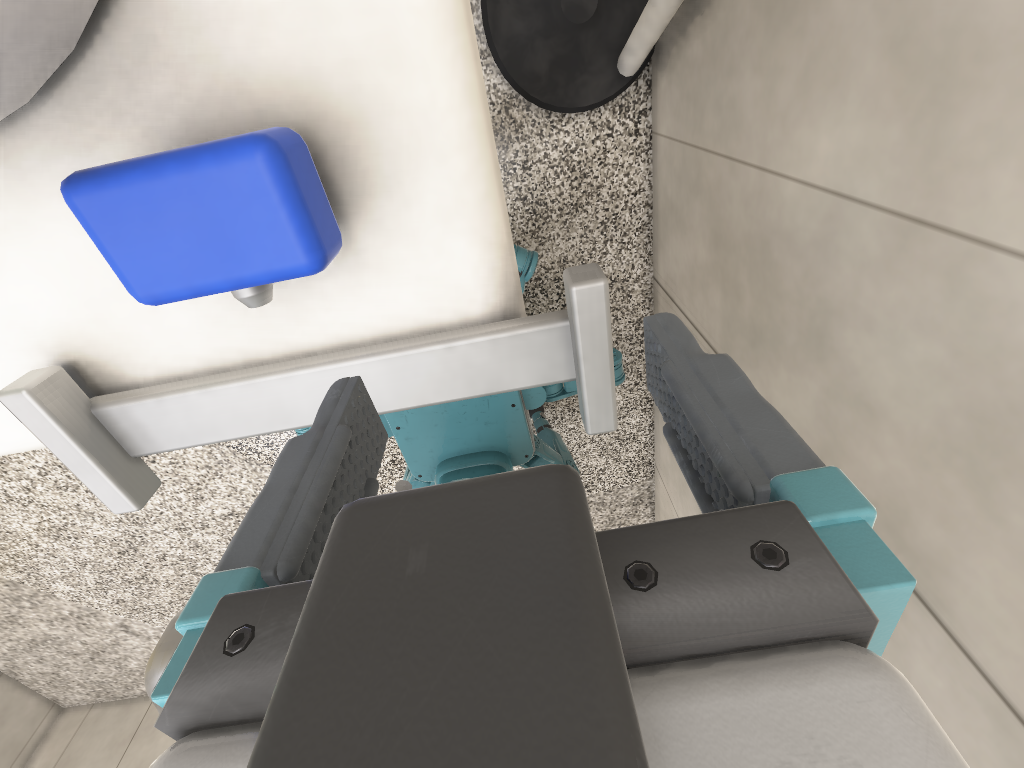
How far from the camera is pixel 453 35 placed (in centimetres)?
18.1

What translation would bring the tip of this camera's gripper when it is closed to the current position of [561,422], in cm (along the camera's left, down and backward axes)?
(-14.1, 11.0, -113.0)

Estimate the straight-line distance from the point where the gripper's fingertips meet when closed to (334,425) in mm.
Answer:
58

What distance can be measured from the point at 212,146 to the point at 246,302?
0.195 ft

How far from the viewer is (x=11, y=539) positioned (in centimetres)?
145.3

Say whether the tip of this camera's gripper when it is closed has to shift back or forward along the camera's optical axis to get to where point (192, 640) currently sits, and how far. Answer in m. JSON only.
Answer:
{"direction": "back", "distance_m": 0.075}

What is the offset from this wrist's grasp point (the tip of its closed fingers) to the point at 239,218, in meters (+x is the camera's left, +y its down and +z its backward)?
(0.093, -0.056, -0.001)

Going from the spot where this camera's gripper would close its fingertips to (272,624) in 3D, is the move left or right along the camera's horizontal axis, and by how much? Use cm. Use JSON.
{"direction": "left", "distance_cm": 3.5}

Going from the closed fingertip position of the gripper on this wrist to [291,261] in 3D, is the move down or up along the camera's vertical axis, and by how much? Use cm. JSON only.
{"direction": "up", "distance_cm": 4.4}

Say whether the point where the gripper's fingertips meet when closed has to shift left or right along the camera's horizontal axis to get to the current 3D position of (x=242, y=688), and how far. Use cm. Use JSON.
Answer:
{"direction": "left", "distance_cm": 3.5}

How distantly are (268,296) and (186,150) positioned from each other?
0.188ft

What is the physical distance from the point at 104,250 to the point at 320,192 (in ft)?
0.255

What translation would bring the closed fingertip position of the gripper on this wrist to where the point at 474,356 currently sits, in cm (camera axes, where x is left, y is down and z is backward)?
(1.8, -1.3, -8.1)

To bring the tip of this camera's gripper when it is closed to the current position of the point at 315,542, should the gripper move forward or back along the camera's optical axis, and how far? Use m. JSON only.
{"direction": "back", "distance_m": 0.049}

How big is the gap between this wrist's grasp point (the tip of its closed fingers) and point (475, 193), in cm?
10.3

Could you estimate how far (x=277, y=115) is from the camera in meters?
0.188

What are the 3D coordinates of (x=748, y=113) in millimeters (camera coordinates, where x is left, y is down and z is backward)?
(-281, -322, -544)

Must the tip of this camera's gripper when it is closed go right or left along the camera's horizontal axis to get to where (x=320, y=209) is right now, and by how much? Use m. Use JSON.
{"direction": "left", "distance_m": 0.072}

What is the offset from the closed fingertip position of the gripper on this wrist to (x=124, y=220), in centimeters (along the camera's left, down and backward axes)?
(13.2, -5.5, 0.0)

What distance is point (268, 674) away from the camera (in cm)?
6.4
